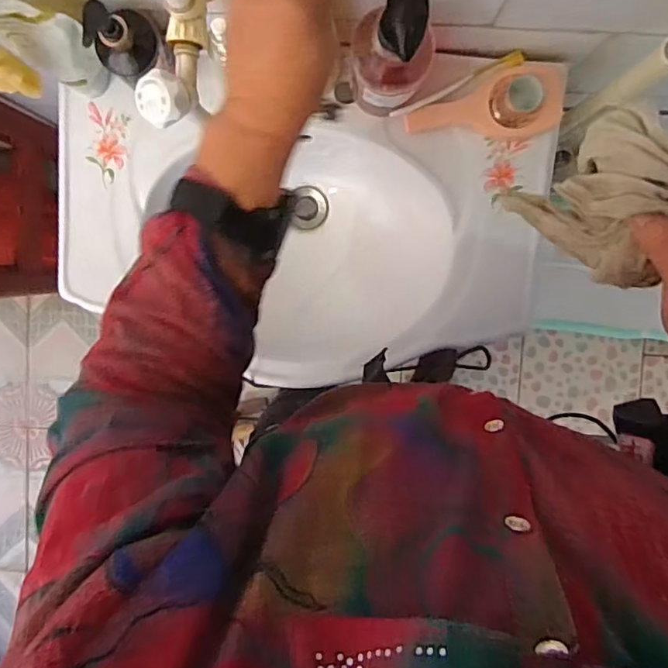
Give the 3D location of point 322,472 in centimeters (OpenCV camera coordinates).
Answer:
(-0.6, 7.2, 29.2)

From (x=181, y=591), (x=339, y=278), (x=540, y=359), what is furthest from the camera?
(x=540, y=359)

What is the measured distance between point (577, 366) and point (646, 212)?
1188 mm

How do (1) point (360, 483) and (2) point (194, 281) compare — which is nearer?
(1) point (360, 483)

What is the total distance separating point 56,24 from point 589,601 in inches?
25.23

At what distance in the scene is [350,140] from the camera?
705 millimetres

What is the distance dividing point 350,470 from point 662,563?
153mm

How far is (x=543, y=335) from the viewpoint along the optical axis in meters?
1.394

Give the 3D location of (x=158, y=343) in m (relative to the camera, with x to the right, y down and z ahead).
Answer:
(-0.108, 0.006, 0.339)

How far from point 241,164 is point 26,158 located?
32.89 inches

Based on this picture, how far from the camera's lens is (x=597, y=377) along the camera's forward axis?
1407 millimetres

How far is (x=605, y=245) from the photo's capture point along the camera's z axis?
0.358 metres

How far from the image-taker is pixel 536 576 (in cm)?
24.7

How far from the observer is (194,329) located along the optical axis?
34.5cm

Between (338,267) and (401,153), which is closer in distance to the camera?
(401,153)

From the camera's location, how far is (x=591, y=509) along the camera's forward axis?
296 millimetres

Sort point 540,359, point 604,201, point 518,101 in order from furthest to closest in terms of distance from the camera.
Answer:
point 540,359 > point 518,101 > point 604,201

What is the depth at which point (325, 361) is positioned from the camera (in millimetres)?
740

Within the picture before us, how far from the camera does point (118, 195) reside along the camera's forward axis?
69.2cm

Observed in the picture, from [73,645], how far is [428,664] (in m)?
0.125

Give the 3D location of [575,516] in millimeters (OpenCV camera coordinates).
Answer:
(124, 94, 289)

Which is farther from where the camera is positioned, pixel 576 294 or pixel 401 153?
pixel 576 294

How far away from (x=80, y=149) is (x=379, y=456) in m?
0.578
